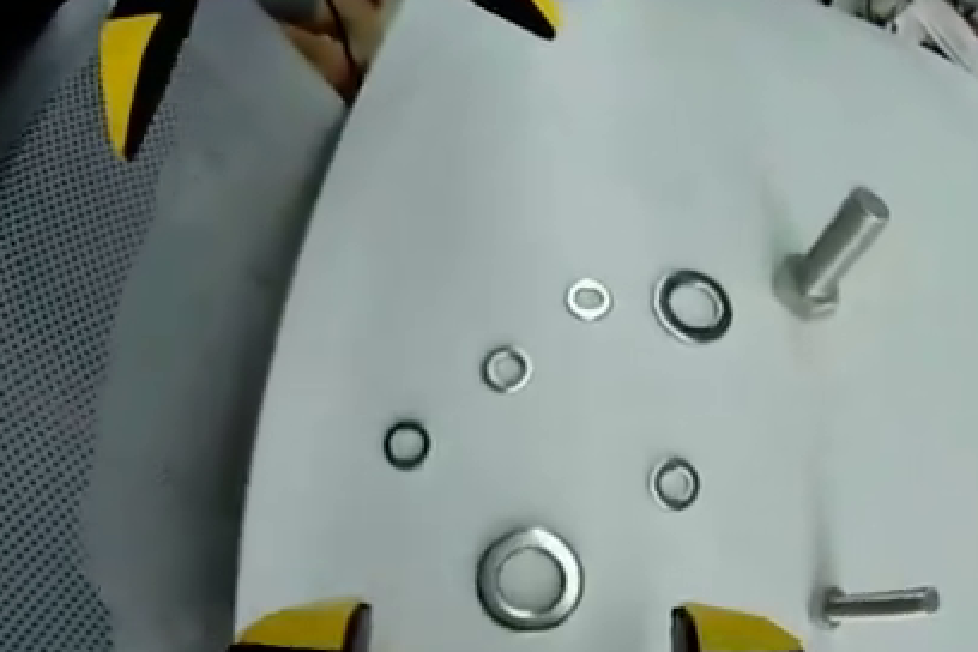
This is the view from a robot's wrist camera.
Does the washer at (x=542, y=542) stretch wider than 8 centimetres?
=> No.
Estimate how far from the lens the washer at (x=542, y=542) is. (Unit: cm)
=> 16.4
